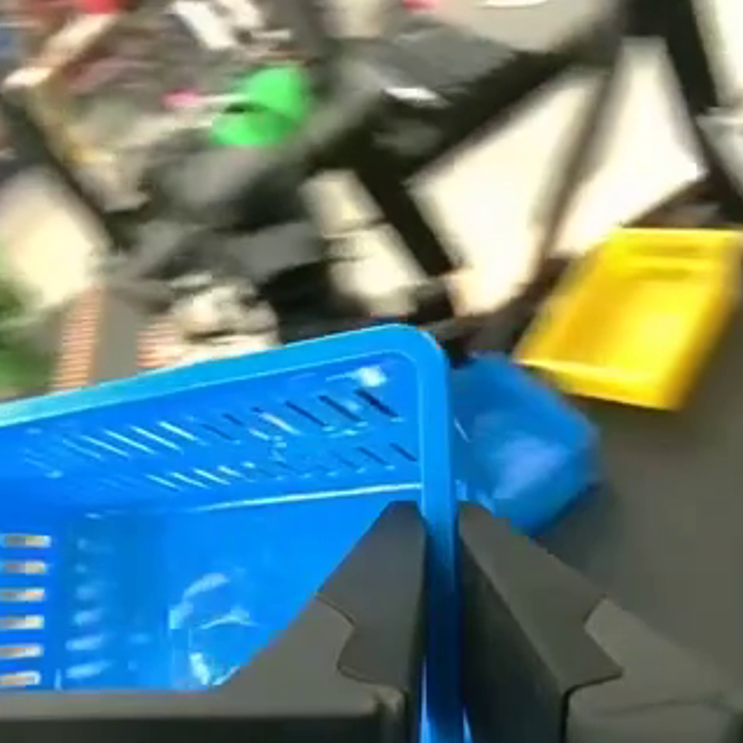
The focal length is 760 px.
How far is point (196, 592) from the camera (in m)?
0.193
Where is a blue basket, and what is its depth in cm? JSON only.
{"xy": [238, 457], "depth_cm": 16.4}
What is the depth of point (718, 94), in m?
0.581
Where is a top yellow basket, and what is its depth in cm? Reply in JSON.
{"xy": [623, 336], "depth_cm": 62.7}
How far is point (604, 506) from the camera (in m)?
0.542
